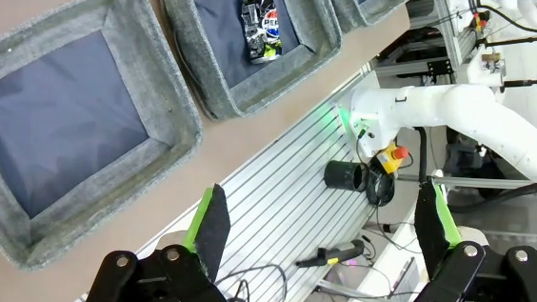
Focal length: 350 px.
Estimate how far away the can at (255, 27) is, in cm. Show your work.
True size ≈ 5.8 cm
Edges: (244, 30), (278, 23)
Size in pixels = √((278 - 244)² + (30 - 23)²) = 35 px
Distance from the camera = focal length × true size / size in pixels = 350 × 5.8 / 35 = 58.0 cm
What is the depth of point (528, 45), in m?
3.098
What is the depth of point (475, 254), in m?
0.089
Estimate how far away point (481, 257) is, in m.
0.087
